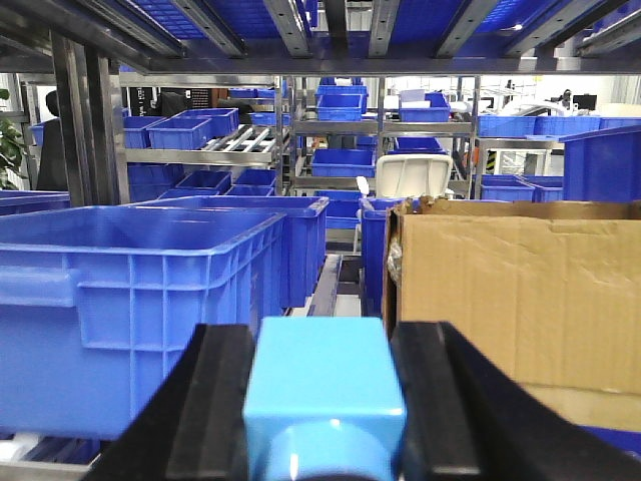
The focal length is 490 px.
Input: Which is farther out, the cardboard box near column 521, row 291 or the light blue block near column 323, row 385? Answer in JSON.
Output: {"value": "cardboard box"}
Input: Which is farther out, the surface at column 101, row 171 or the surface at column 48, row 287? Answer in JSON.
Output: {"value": "surface at column 101, row 171"}
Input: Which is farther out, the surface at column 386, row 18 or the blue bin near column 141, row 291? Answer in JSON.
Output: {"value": "surface at column 386, row 18"}
